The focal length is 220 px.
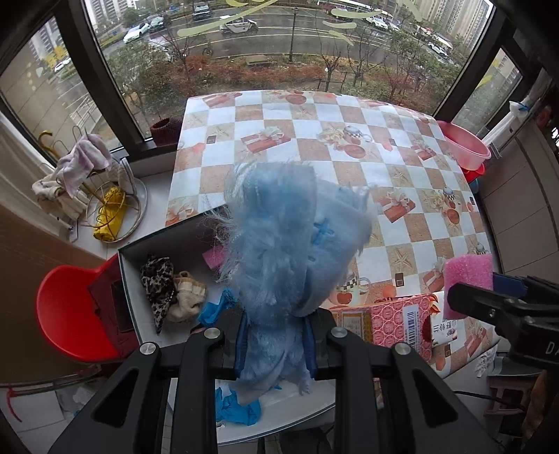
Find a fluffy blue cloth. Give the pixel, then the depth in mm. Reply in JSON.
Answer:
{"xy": [289, 240], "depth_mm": 81}

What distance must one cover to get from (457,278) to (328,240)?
10.5 cm

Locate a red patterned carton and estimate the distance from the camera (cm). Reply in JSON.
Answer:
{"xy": [377, 321], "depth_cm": 17.5}

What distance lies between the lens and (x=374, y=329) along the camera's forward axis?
17.2cm

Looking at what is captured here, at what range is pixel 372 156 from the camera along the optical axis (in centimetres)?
42.8

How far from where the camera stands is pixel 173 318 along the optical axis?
0.262 m

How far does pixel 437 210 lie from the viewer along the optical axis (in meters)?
0.395

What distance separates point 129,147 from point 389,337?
1.168 m

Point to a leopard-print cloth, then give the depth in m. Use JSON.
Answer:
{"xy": [157, 283], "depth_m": 0.245}

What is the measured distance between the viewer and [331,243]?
0.083 meters

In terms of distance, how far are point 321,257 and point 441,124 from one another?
1.415 metres

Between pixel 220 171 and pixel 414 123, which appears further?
pixel 414 123

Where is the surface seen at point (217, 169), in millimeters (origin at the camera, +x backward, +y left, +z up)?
(-393, 110, 134)

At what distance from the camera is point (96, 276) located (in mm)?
537

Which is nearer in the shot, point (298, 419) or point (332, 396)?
point (298, 419)

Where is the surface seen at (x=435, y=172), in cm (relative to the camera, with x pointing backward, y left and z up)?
(-43.2, -43.0, 17.6)

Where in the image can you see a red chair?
[66, 307]

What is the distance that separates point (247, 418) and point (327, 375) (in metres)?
0.240

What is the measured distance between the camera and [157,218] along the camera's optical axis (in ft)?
3.134

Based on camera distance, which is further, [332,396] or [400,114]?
[400,114]

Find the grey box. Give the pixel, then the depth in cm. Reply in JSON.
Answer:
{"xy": [128, 279], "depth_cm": 23.4}

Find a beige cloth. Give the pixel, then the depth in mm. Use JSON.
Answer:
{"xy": [186, 306], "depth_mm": 261}

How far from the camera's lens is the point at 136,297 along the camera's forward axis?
9.34 inches
